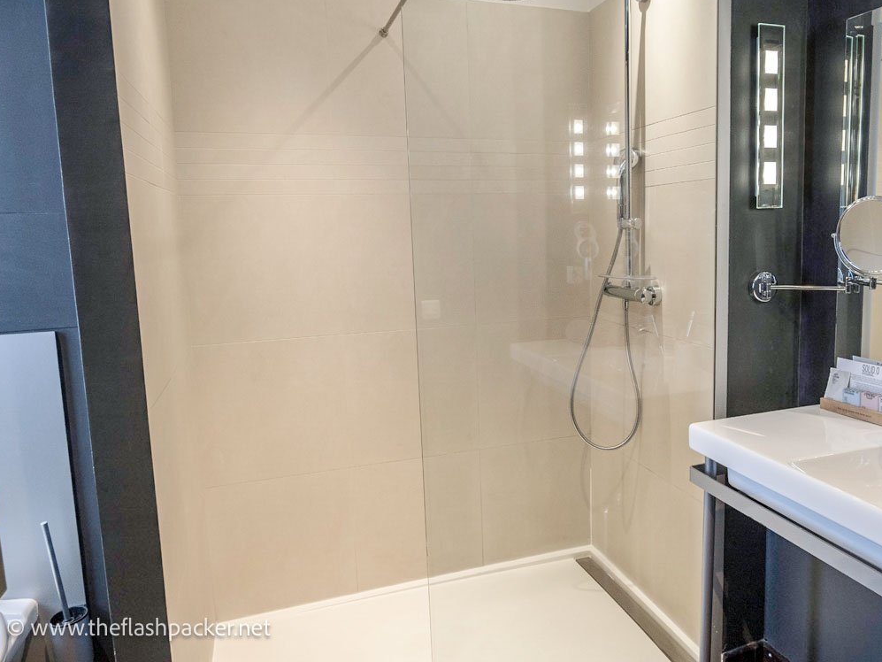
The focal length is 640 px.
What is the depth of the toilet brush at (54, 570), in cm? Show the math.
Edges: (44, 521), (67, 620)
Actual size across the view ≈ 21.3 cm
Size in pixels = √((67 - 44)² + (620 - 521)²) = 102 px
Distance = focal length · actual size / size in pixels = 640 · 21.3 / 102 = 133.6 cm
